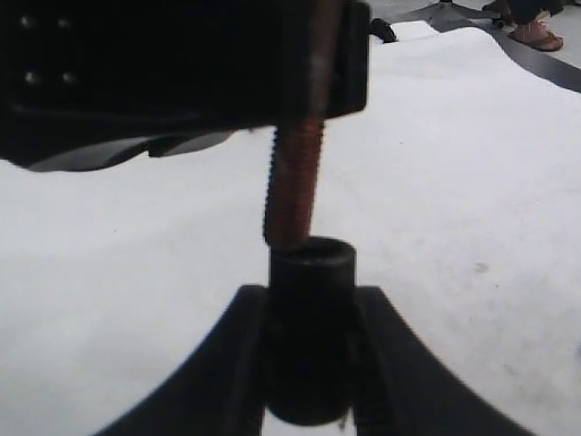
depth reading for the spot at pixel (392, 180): 462 millimetres
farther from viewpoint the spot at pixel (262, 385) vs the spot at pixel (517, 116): the spot at pixel (517, 116)
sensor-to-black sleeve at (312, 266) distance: 105 millimetres
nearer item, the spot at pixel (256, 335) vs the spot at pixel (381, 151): the spot at pixel (256, 335)
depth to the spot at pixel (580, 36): 2661 millimetres
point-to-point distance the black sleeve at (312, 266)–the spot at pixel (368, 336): 17 millimetres
